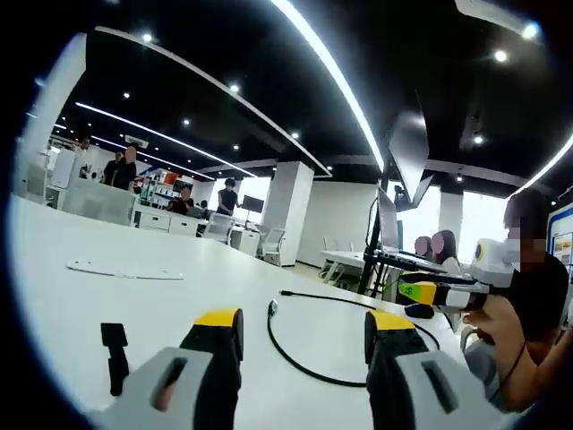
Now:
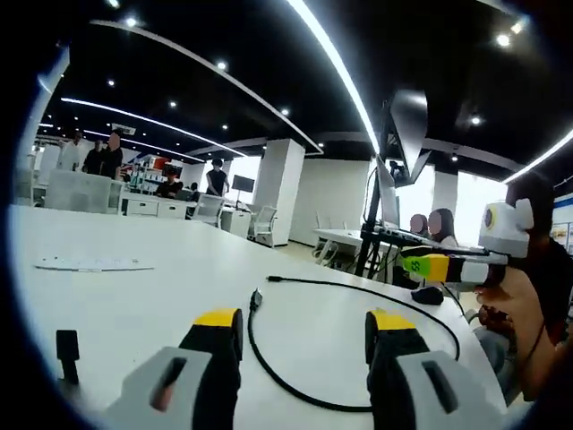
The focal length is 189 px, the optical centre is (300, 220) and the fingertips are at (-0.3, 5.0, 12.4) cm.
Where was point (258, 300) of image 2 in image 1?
[274, 308]
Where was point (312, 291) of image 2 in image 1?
[318, 305]
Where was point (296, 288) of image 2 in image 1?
[305, 302]
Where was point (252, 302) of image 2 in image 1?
[269, 309]
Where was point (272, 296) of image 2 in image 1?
[285, 307]
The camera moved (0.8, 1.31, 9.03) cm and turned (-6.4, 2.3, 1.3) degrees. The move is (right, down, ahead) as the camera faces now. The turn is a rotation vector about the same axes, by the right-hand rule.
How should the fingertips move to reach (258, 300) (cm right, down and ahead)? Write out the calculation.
Match in image 1: (274, 308)
Lens distortion: too large to triangulate
Depth by eye ≈ 27.1 cm
Right of the camera ≈ -6.6 cm
Down from the camera ≈ 12.6 cm
From the fingertips = (right, down, depth) - fingertips = (-6.6, 12.6, 27.1) - (-0.3, 5.0, 12.4) = (-6.3, 7.6, 14.7) cm
Would the fingertips close on that exact spot? no
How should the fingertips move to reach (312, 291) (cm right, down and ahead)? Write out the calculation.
Match in image 1: (318, 305)
Lens distortion: too large to triangulate
Depth by eye ≈ 37.1 cm
Right of the camera ≈ 2.4 cm
Down from the camera ≈ 14.8 cm
From the fingertips = (right, down, depth) - fingertips = (2.4, 14.8, 37.1) - (-0.3, 5.0, 12.4) = (2.7, 9.8, 24.7) cm
Would the fingertips close on that exact spot? no
